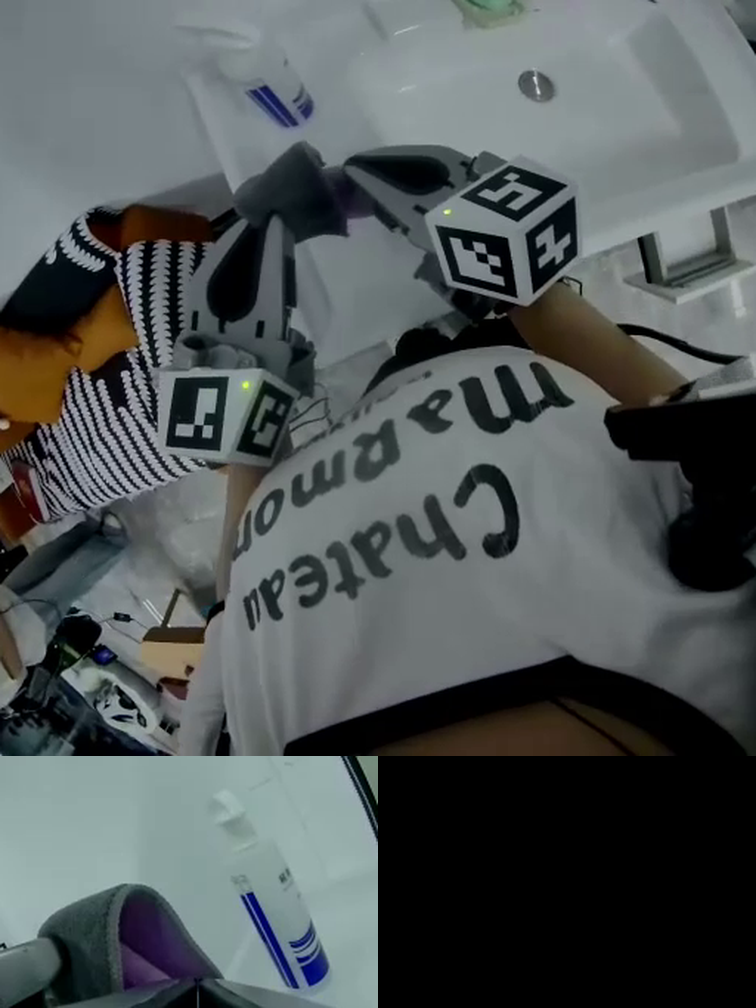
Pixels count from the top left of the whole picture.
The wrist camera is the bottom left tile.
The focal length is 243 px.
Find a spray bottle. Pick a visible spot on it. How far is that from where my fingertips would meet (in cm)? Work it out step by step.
Where the fingertips would meet: pixel (186, 976), depth ≈ 10.7 cm
Spray bottle: pixel (273, 913), depth ≈ 22.9 cm
Ahead = object depth − fingertip depth = 22.9 − 10.7 = 12.2 cm
Right of the fingertips ≈ 7.7 cm
Down from the fingertips ≈ -0.3 cm
Distance = √(ahead² + right² + down²) = √(12.2² + 7.7² + (-0.3)²) = 14.4 cm
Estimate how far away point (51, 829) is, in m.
0.800
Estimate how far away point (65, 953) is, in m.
0.118
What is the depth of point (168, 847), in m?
0.534
